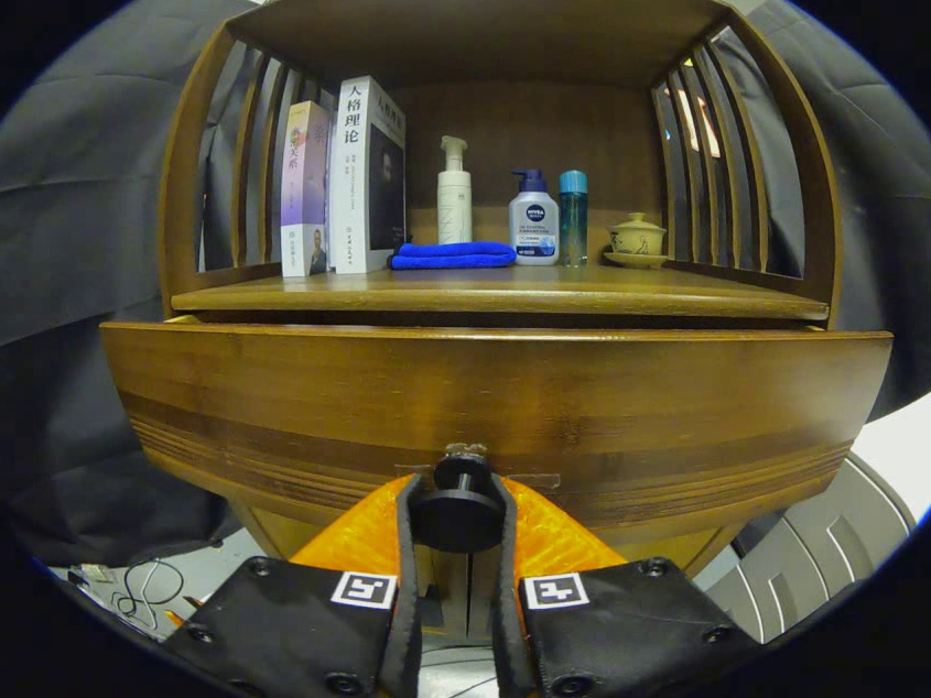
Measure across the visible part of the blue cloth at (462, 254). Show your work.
Real size ~ 13.0 cm
Edges: (392, 256), (514, 254)
Size in the image = sqrt((514 - 392)**2 + (256 - 254)**2) = 122 px
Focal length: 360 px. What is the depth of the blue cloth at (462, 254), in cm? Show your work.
Distance = focal length * real size / size in the image = 360 * 13.0 / 122 = 38.4 cm
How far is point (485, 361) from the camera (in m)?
0.14
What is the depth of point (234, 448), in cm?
18.0
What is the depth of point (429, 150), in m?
0.48
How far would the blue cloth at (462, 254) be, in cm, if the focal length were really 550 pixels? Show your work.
Distance = focal length * real size / size in the image = 550 * 13.0 / 122 = 58.6 cm
